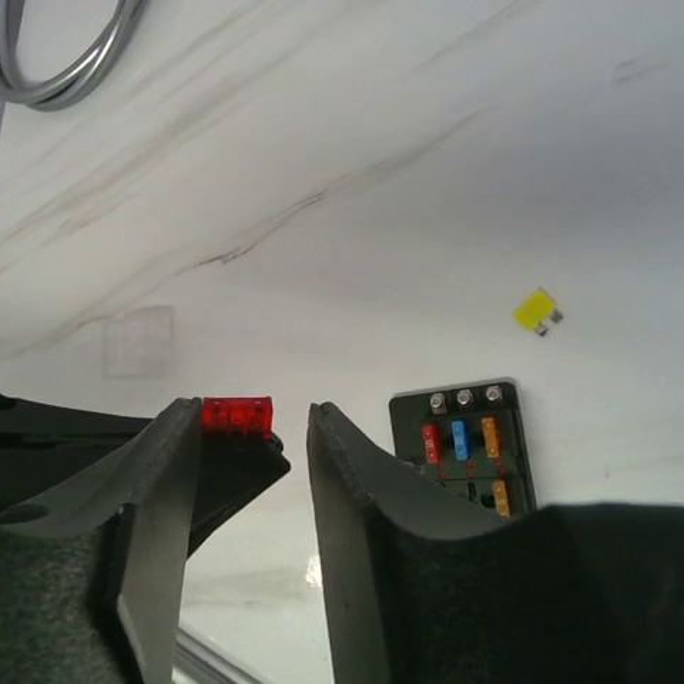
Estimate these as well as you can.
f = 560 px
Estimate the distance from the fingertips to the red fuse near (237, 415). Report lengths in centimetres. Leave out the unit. 0.4
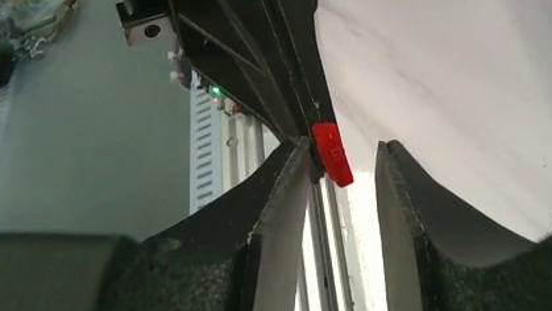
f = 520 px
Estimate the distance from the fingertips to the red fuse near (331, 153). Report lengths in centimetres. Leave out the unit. 0.3
